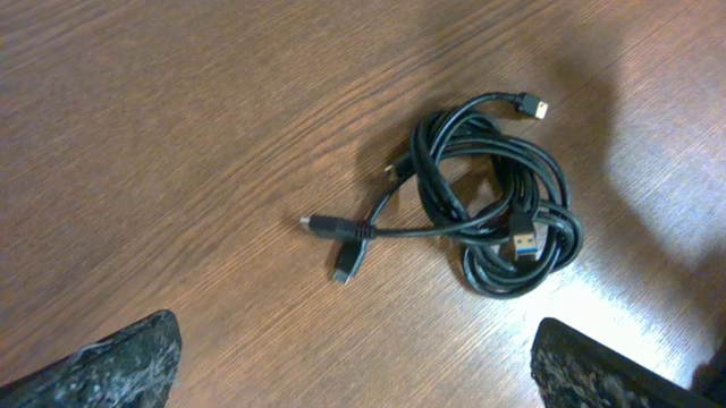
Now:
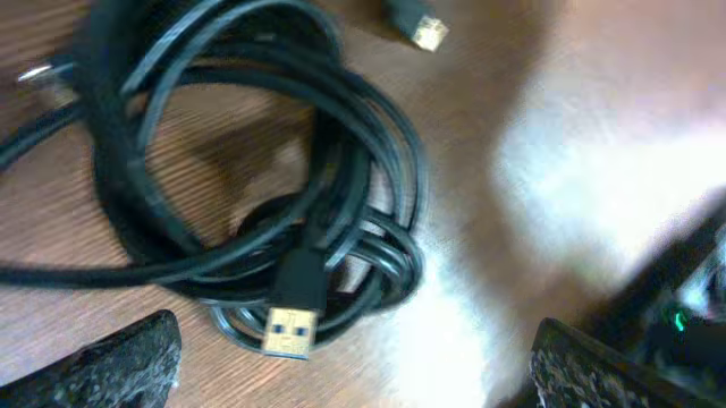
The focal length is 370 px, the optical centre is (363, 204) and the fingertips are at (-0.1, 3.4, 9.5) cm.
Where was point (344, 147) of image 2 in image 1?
[514, 173]
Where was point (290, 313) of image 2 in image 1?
[521, 235]
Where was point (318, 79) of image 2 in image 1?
[495, 144]
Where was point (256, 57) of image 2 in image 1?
[465, 142]
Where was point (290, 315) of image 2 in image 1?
[522, 237]
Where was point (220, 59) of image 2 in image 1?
[451, 146]
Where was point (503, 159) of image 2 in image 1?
[614, 167]
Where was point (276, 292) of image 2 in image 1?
[510, 230]
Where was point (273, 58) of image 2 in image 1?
[472, 141]
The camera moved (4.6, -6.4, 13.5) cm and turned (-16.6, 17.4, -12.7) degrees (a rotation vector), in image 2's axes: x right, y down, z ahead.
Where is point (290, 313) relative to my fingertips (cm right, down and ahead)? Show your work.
In image 1: (521, 235)
Lens distortion: small
With the camera's turn undone = (521, 235) rotated by (16.6, -17.4, 12.7) degrees = (403, 148)
Shift in y = 148 - 313 = -165 px
Pixels from centre = 148 - 204 = -56 px
Depth = (focal length * move down - pixels from centre * move ahead) / shift = (370 * (-6.4) - (-56) * 13.5) / (-165) = (-2368 - (-756)) / (-165) = -1612 / (-165) = 9.8 cm
Right of the camera = (x - centre x) * depth / focal length = (290 - 363) * 9.8 / 370 = -1.9 cm
Down from the camera = (y - centre y) * depth / focal length = (313 - 204) * 9.8 / 370 = 2.9 cm
From the fingertips = (right, down, depth) - fingertips = (-1.9, 2.9, 9.8) - (-0.1, 3.4, 9.5) = (-1.8, -0.5, 0.3) cm
Between the fingers? yes
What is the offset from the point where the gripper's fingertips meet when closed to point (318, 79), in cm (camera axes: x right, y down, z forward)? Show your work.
In image 1: (495, 144)
Lens distortion: small
With the camera's turn undone = (495, 144) rotated by (16.6, -17.4, 12.7) degrees = (405, 53)
Shift in x = 405 - 318 = 87 px
Pixels from centre = 405 - 363 = 42 px
Depth = (focal length * move right - pixels from centre * move ahead) / shift = (370 * 4.6 - 42 * 13.5) / 87 = (1702 - 567) / 87 = 1135 / 87 = 13.0 cm
Right of the camera = (x - centre x) * depth / focal length = (318 - 363) * 13.0 / 370 = -1.6 cm
Down from the camera = (y - centre y) * depth / focal length = (79 - 204) * 13.0 / 370 = -4.4 cm
From the fingertips = (right, down, depth) - fingertips = (-1.6, -4.4, 13.0) - (-0.1, 3.4, 9.5) = (-1.5, -7.8, 3.5) cm
Between the fingers? no
